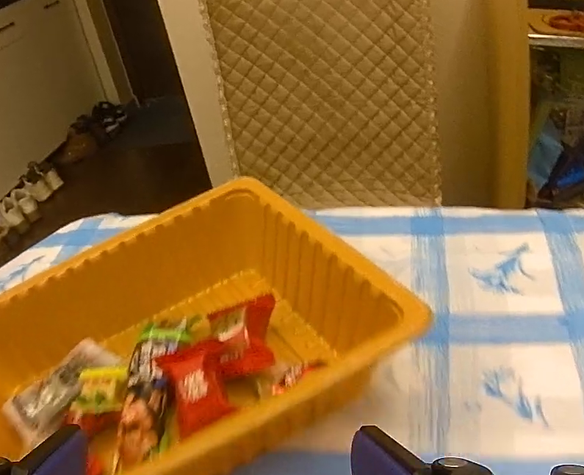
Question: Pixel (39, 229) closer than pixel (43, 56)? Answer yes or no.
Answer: Yes

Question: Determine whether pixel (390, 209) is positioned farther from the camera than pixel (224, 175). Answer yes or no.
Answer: No

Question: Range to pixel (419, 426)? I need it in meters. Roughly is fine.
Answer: 0.3

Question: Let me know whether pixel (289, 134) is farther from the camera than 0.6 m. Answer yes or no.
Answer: Yes

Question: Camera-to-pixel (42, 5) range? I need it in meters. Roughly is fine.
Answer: 2.4

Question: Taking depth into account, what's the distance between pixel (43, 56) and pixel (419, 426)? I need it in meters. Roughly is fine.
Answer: 2.7

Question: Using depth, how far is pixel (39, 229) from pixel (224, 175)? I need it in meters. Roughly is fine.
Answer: 1.1

